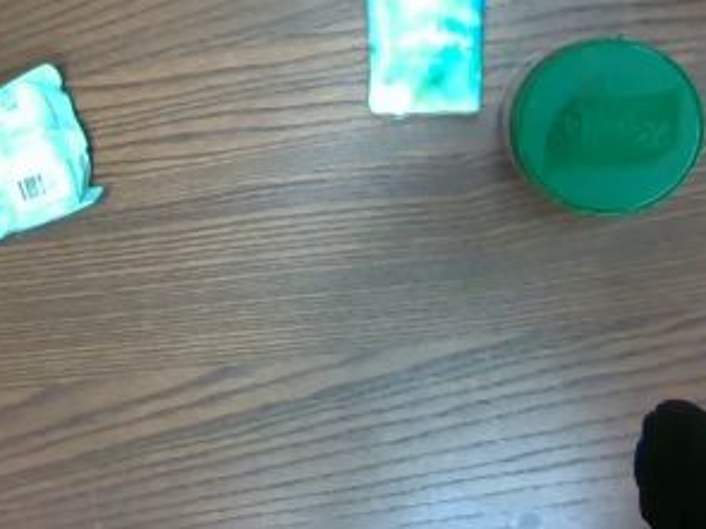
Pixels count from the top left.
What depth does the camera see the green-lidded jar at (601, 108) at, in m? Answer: 0.283 metres
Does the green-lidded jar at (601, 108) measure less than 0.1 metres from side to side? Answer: yes
